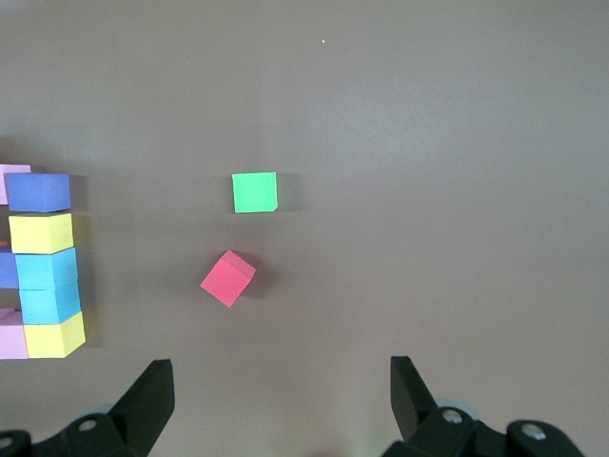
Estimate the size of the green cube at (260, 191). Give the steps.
True size ≈ 6.5 cm
Edge pixels: (234, 193), (276, 191)
Apparent size = √((276 - 234)² + (193 - 191)²) = 42 px
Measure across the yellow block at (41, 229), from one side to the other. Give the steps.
True size ≈ 6.4 cm
Edge pixels: (41, 213), (41, 253)
Apparent size = 253 - 213 = 40 px
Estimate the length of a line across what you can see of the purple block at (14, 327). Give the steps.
True size ≈ 8.2 cm
Edge pixels: (14, 310), (14, 358)
Apparent size = 358 - 310 = 48 px
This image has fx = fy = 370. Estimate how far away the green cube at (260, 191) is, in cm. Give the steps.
Distance from the camera = focal length × true size / apparent size = 370 × 6.5 / 42 = 57.3 cm
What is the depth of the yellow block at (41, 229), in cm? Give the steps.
Distance from the camera = focal length × true size / apparent size = 370 × 6.4 / 40 = 59.2 cm
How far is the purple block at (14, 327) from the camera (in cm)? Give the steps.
Distance from the camera = focal length × true size / apparent size = 370 × 8.2 / 48 = 63.2 cm
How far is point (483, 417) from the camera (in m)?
0.688
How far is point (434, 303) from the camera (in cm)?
65.2
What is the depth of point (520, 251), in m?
0.633
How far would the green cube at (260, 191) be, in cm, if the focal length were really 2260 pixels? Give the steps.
Distance from the camera = focal length × true size / apparent size = 2260 × 6.5 / 42 = 349.8 cm
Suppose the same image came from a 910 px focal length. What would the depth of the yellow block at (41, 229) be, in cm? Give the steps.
Distance from the camera = focal length × true size / apparent size = 910 × 6.4 / 40 = 145.6 cm
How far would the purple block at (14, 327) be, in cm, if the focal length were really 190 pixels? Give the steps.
Distance from the camera = focal length × true size / apparent size = 190 × 8.2 / 48 = 32.5 cm
